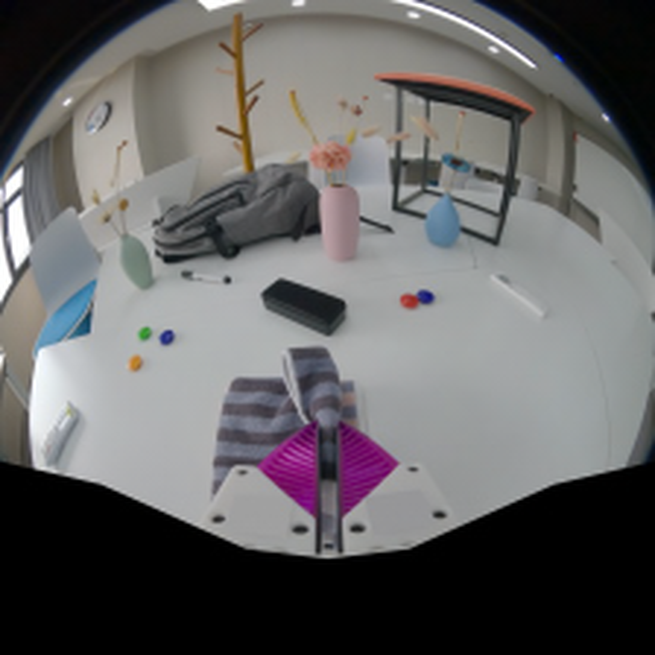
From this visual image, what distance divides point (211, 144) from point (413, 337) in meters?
2.623

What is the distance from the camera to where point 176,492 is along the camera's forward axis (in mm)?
202

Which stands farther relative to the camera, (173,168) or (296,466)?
(173,168)

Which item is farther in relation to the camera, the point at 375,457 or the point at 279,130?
the point at 279,130

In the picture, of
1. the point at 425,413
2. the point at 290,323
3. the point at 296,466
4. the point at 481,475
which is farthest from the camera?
the point at 290,323

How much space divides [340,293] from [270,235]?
0.896 feet

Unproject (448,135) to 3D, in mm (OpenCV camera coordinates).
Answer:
(1306, -2058, 1924)

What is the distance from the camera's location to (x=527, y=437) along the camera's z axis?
0.222 meters

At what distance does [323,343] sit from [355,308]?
8.8 centimetres

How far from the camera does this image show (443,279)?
459mm

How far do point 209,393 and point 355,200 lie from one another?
0.400m

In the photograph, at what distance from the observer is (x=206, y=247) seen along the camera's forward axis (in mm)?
533

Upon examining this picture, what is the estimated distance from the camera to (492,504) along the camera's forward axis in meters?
0.175

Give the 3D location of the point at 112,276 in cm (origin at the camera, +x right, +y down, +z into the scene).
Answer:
(-69.9, -16.3, 59.0)

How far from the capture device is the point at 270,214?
1.737ft

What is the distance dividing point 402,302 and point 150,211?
1.526 metres

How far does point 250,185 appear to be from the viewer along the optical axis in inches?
21.12

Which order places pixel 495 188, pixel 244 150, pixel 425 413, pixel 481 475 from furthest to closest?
pixel 495 188 → pixel 244 150 → pixel 425 413 → pixel 481 475

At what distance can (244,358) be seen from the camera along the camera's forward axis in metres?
0.343

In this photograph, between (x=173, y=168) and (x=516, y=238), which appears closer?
(x=516, y=238)

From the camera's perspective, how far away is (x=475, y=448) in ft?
0.752

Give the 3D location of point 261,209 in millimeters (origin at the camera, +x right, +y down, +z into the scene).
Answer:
(-149, -265, 521)

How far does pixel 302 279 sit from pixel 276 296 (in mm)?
107
